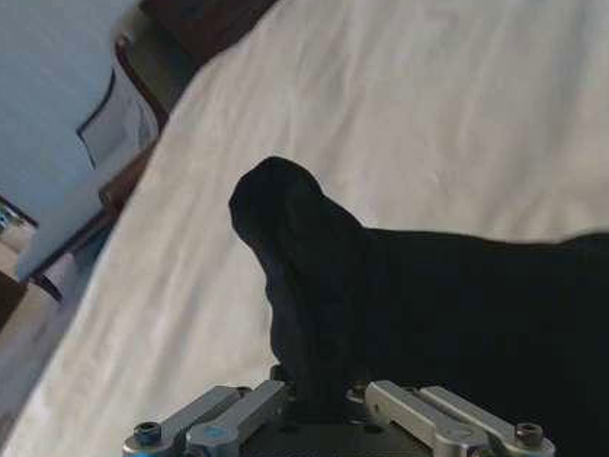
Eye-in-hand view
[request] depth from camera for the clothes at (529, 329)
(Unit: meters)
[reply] 0.24
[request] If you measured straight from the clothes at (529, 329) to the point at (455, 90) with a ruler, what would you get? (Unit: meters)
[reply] 0.32
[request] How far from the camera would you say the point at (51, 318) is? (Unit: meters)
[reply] 3.69
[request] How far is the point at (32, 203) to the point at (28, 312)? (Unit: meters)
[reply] 0.84
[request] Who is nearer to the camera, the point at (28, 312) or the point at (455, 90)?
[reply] point at (455, 90)
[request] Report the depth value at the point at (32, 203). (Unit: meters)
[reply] 4.29
